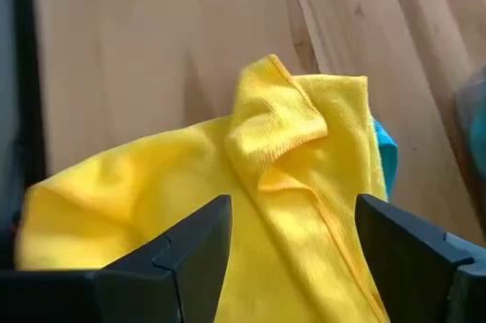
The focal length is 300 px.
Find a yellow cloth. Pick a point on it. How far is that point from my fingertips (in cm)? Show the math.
Where the fingertips would meet: pixel (297, 207), depth ≈ 10.9 cm
Yellow cloth: pixel (285, 155), depth ≈ 19.9 cm
Ahead = object depth − fingertip depth = 19.9 − 10.9 = 9.0 cm
Right of the fingertips ≈ 0.1 cm
Down from the fingertips ≈ -1.9 cm
Total distance = √(ahead² + right² + down²) = √(9.0² + 0.1² + (-1.9)²) = 9.2 cm
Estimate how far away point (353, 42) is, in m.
0.26
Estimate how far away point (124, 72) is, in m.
0.26
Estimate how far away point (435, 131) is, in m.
0.25
